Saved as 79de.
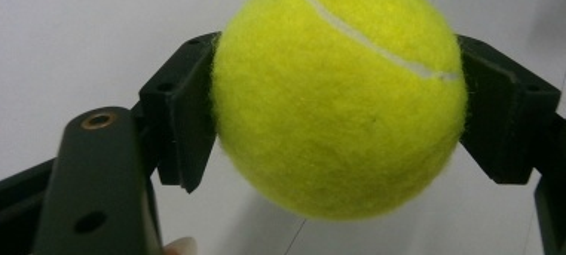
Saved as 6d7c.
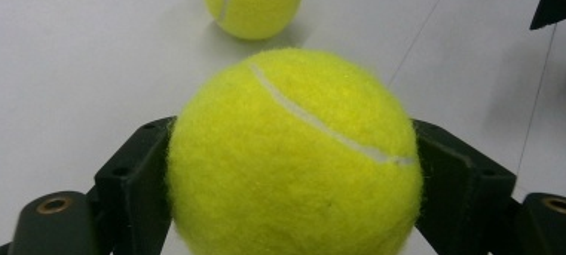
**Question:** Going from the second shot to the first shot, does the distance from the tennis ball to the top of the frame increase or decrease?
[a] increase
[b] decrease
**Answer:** b

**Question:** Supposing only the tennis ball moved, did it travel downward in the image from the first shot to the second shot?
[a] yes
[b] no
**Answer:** a

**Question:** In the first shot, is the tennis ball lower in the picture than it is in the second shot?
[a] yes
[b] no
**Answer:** b

